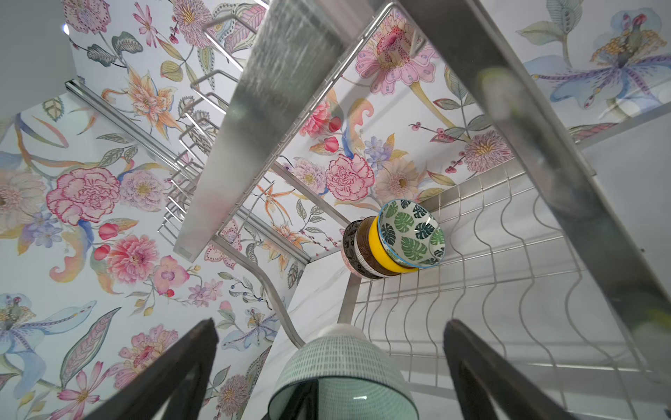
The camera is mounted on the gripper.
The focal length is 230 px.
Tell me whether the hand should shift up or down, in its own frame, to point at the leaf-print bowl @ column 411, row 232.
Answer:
down
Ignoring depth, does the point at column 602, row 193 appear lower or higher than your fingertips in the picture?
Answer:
higher
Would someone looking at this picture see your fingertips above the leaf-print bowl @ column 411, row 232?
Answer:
no
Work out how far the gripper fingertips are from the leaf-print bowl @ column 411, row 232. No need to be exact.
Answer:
374 mm
